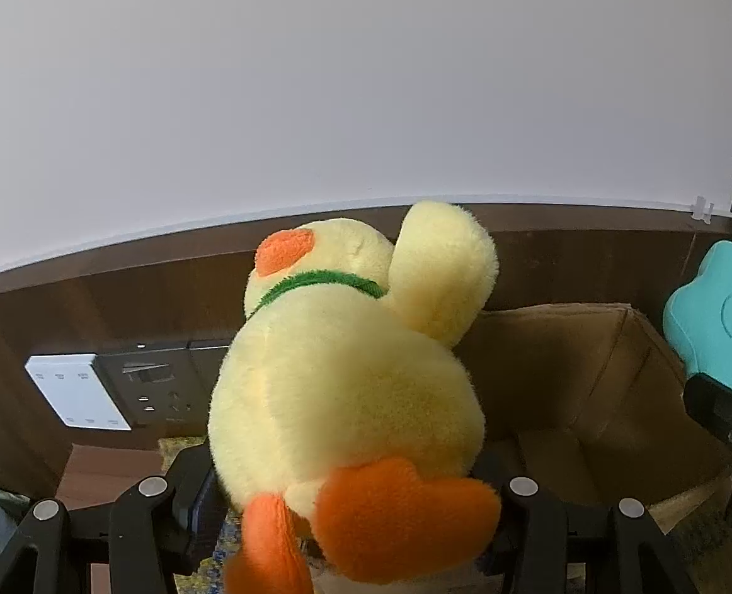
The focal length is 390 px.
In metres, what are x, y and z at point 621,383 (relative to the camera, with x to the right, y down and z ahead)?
(0.199, 0.064, 0.247)

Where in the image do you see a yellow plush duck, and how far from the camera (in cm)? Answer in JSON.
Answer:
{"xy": [342, 378], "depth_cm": 7.3}

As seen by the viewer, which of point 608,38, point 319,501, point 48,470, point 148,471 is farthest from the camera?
point 48,470

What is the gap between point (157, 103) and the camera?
199 mm

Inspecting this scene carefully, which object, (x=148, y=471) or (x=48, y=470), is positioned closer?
(x=148, y=471)

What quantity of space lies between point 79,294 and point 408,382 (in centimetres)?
26.0

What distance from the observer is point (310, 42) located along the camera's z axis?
7.62 inches

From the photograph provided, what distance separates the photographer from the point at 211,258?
221 millimetres

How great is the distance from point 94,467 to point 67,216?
0.263m

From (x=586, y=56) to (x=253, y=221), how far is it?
0.266 meters

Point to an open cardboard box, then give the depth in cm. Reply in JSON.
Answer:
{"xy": [594, 391], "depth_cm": 28.3}

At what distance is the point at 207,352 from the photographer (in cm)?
25.6

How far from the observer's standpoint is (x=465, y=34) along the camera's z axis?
19.7 cm

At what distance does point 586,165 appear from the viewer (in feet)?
0.825

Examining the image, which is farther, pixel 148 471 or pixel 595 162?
pixel 148 471

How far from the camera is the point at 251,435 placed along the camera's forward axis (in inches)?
2.86

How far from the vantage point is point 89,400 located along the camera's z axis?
26.6 centimetres

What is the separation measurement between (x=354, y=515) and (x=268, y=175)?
0.729 feet

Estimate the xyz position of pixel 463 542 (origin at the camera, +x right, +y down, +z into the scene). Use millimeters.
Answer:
(19, 45, 60)
